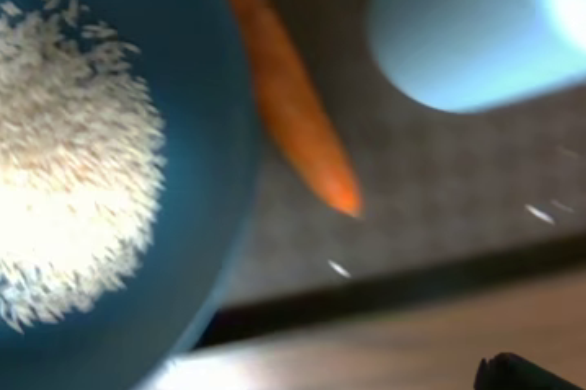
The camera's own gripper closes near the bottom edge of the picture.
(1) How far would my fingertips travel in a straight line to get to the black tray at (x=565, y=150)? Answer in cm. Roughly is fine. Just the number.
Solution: 19
